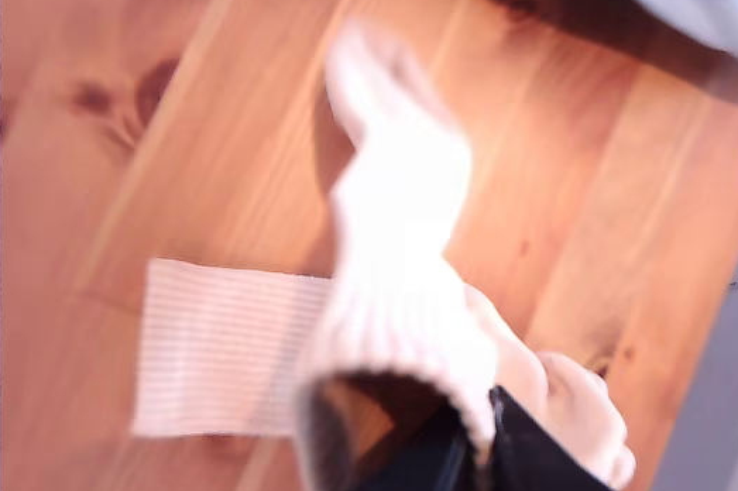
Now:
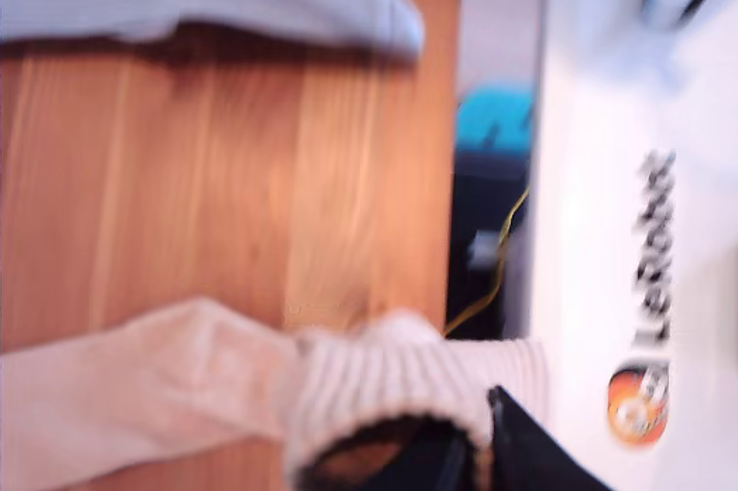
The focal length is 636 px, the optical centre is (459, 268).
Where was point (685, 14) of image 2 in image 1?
out of view
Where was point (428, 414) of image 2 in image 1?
moved
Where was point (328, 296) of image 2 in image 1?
[581, 323]
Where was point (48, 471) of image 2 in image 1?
[249, 411]
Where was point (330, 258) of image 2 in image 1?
[598, 282]
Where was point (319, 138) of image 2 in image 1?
[631, 145]
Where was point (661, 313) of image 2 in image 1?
out of view
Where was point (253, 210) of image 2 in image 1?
[539, 200]
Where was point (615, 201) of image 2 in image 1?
out of view
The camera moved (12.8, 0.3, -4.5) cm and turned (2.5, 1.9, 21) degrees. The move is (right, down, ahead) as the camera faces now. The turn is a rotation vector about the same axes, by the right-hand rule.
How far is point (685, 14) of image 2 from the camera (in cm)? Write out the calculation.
Match in image 1: out of view, so can't triangulate
Estimated depth: about 41.1 cm
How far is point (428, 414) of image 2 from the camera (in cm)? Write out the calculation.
Match in image 1: it moved, so can't triangulate
Estimated depth: about 11.2 cm
